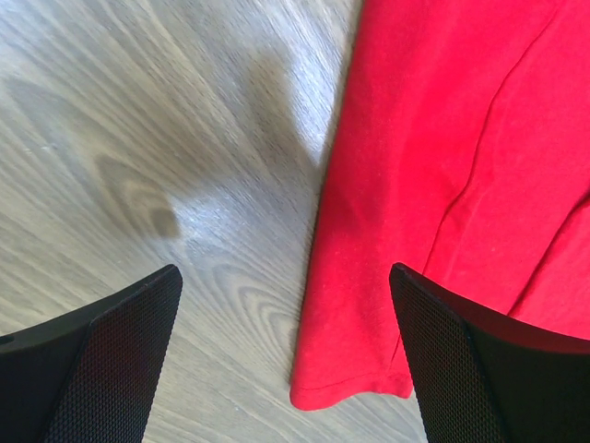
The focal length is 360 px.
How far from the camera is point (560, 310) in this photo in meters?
0.279

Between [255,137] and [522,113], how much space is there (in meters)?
0.131

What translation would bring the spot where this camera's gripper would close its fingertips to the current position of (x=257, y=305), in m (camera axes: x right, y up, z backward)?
(-0.016, -0.025, -0.049)

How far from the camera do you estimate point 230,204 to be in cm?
16.3

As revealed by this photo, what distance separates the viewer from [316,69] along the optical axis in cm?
14.2

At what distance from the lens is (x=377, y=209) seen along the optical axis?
0.591ft

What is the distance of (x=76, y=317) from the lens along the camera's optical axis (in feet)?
0.305

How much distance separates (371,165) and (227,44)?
0.262 feet

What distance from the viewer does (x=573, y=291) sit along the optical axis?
0.885 ft

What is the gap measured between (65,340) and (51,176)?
0.086m

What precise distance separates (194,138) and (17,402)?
0.340 feet

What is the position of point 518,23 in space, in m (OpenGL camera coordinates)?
(0.093, 0.084, -0.151)

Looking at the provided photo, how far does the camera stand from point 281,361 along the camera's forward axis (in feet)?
0.745

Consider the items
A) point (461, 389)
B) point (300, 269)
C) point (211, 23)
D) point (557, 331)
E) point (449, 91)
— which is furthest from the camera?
point (557, 331)

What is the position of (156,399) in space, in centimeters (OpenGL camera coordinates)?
(-8.4, -10.5, -21.4)

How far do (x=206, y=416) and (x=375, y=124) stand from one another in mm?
210

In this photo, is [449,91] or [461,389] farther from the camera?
[449,91]

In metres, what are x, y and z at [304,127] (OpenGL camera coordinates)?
(0.003, 0.040, -0.153)

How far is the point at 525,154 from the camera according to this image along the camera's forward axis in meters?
0.190

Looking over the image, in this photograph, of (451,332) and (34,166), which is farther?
(34,166)

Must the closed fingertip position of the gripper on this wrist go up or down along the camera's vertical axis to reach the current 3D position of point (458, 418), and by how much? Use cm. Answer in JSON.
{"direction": "down", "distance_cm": 2.7}

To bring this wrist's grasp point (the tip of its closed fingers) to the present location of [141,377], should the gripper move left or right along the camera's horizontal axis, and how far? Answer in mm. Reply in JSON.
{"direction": "left", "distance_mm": 42}

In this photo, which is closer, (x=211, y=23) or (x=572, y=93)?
(x=211, y=23)

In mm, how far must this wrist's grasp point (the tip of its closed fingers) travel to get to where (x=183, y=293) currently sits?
62

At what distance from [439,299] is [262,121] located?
0.095 meters

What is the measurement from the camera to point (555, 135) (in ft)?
0.620

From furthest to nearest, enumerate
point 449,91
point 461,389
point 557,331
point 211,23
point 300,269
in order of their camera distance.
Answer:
point 557,331 → point 300,269 → point 449,91 → point 211,23 → point 461,389
